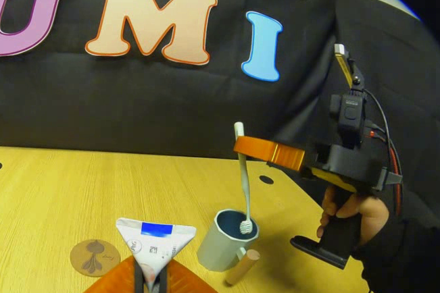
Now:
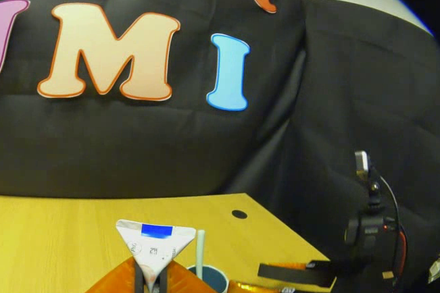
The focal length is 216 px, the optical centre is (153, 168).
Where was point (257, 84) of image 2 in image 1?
[289, 59]
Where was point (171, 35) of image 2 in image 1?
[209, 9]
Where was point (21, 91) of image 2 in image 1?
[68, 50]
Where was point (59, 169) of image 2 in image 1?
[99, 123]
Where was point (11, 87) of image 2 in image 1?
[58, 46]
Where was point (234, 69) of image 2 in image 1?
[268, 44]
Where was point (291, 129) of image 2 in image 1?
[320, 106]
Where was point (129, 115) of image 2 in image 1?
[169, 76]
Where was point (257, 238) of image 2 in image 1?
[282, 203]
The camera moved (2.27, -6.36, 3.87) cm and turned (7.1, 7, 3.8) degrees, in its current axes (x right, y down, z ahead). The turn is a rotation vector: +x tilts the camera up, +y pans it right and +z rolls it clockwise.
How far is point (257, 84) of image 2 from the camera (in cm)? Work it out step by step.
In image 1: (289, 59)
Lens distortion: too large to triangulate
Depth by eye ≈ 63.3 cm
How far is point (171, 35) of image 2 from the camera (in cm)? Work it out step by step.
In image 1: (209, 9)
Lens distortion: too large to triangulate
Depth by eye ≈ 50.5 cm
